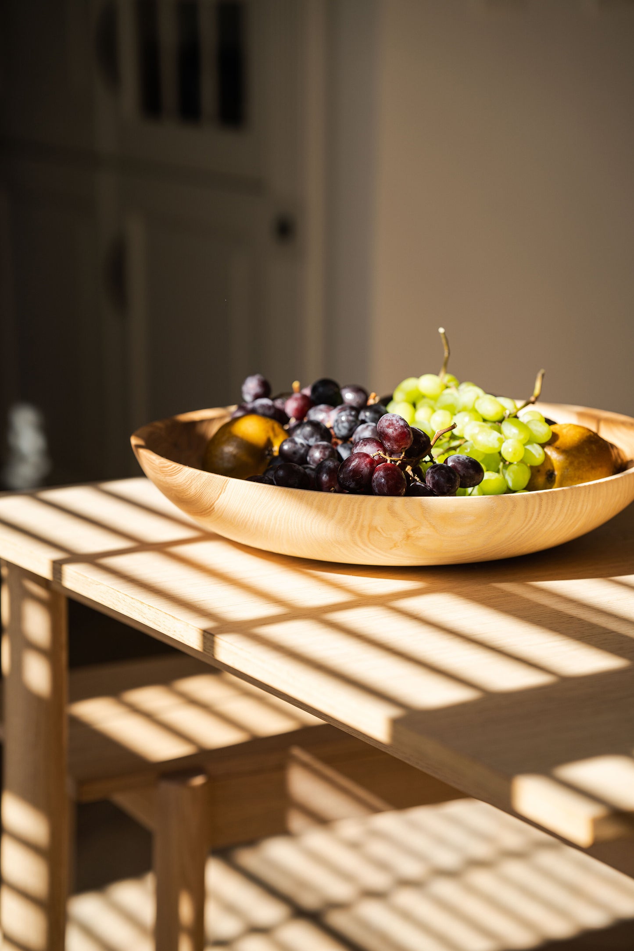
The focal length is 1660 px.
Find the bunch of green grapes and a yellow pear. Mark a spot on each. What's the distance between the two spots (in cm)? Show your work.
Bunch of green grapes: pixel (476, 428), depth ≈ 122.3 cm
Yellow pear: pixel (575, 459), depth ≈ 123.7 cm
Difference in the image plane ≈ 7.8 cm
Depth difference = 123.7 - 122.3 = 1.4 cm
Distance = √(difference in the image plane² + depth difference²) = √(7.8² + 1.4²) = 7.9 cm
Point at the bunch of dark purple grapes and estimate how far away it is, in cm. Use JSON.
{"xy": [351, 443], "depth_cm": 122.9}
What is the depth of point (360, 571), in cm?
118.2
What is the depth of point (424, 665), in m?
1.015
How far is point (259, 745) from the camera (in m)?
1.438
